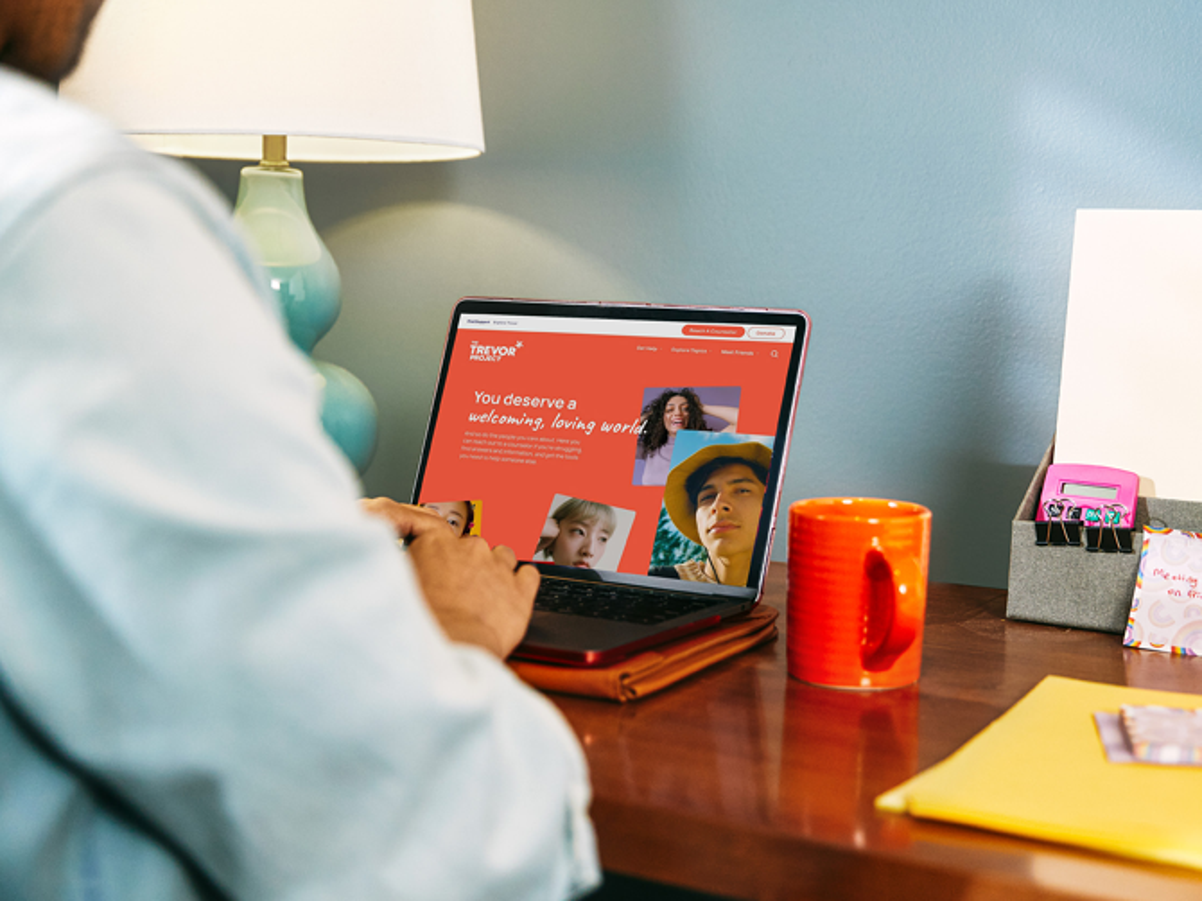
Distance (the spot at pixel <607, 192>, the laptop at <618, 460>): 0.3m
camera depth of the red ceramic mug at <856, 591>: 1.0m
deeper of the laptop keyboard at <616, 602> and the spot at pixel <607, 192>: the spot at pixel <607, 192>
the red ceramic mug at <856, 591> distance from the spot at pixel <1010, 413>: 0.4m
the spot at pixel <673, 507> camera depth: 1.2m
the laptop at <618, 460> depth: 1.2m
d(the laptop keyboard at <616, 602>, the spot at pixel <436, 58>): 0.5m
